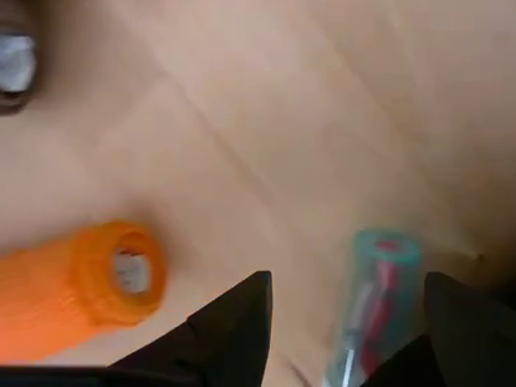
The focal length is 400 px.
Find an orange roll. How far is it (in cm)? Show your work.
Location: (44, 290)
Endpoints: (16, 250), (51, 354)
Size in pixels = √((51 − 16)² + (354 − 250)²) = 110 px
Actual size ≈ 3.5 cm
Depth = focal length × actual size / size in pixels = 400 × 3.5 / 110 = 12.7 cm
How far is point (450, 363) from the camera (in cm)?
9.0
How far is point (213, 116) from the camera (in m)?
0.133
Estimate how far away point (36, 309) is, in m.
0.123
